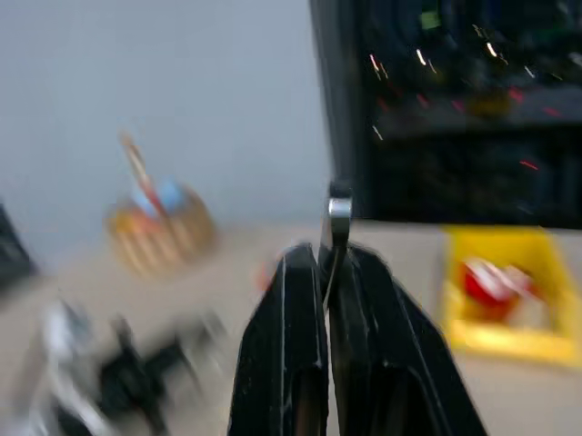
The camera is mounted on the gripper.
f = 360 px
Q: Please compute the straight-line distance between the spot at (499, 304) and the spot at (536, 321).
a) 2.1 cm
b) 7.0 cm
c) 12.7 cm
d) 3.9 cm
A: d
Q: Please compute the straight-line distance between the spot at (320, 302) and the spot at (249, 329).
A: 1.4 cm
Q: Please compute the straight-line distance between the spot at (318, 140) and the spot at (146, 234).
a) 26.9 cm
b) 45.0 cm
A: b
